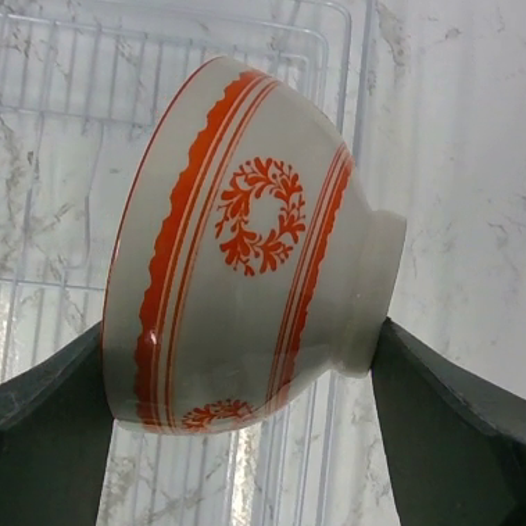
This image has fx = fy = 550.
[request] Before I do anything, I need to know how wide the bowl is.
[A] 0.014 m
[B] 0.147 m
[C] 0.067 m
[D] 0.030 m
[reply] [C] 0.067 m
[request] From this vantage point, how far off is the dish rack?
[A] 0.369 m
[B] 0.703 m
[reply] [A] 0.369 m
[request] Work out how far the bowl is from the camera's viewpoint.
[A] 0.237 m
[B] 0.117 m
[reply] [B] 0.117 m
